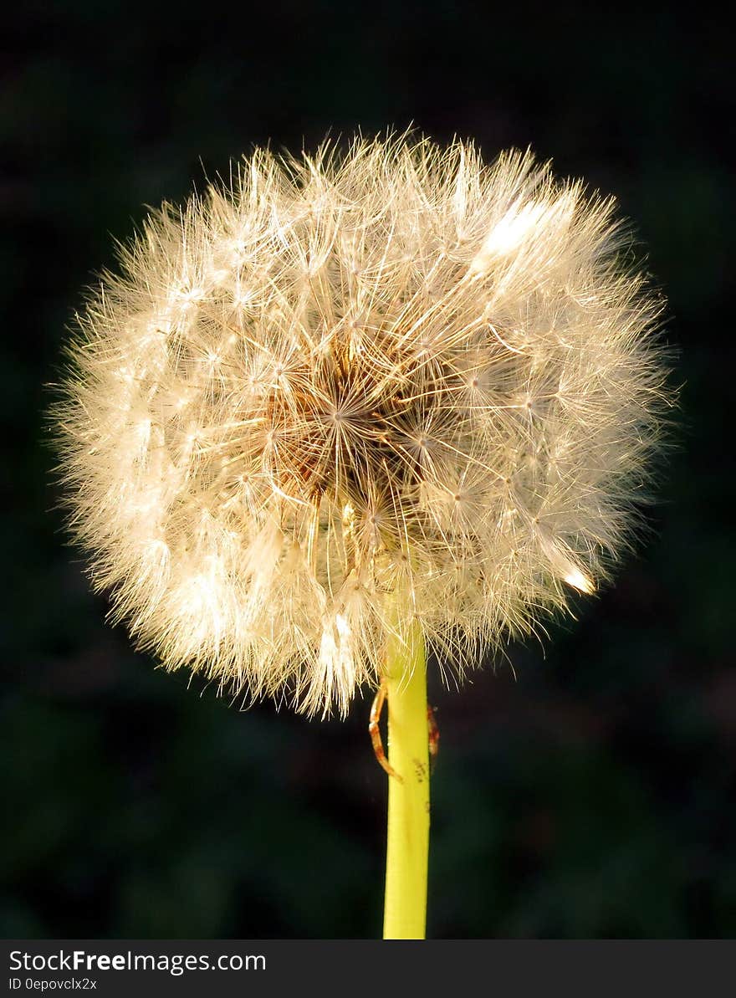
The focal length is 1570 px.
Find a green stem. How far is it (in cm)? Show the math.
Pixel: (407, 787)
Opposite edges: (407, 937), (413, 626)
Span in pixels = √((413 − 407)² + (937 − 626)²) = 311 px
Physical span ≈ 2.2 cm
Distance = focal length × physical span ÷ span in pixels = 1570 × 2.2 ÷ 311 = 11.1 cm
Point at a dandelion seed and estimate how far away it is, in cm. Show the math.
Pixel: (359, 415)
Opposite edges: (84, 545), (638, 280)
Span in pixels = √((638 − 84)² + (545 − 280)²) = 614 px
Physical span ≈ 4.4 cm
Distance = focal length × physical span ÷ span in pixels = 1570 × 4.4 ÷ 614 = 11.3 cm
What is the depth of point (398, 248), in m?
0.11
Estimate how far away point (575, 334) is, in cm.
11.3
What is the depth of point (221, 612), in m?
0.11
